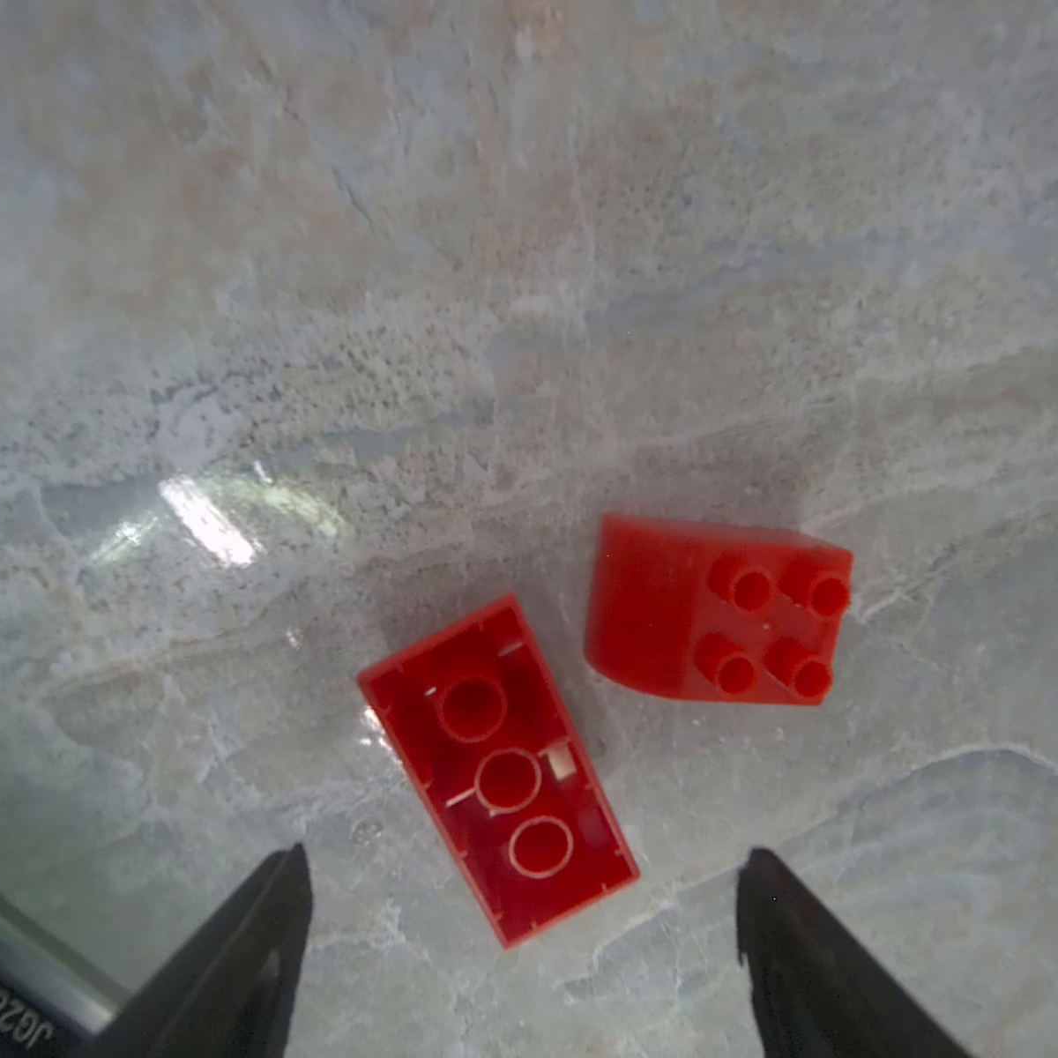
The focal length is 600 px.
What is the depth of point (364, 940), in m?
0.144
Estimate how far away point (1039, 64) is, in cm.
12.2
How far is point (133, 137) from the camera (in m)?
0.104
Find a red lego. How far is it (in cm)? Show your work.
Pixel: (462, 696)
Opposite edges: (433, 635), (577, 911)
Apparent size = sqrt((577 - 433)^2 + (911 - 635)^2) = 311 px
Actual size: about 6.4 cm
Depth = focal length * actual size / apparent size = 600 * 6.4 / 311 = 12.3 cm
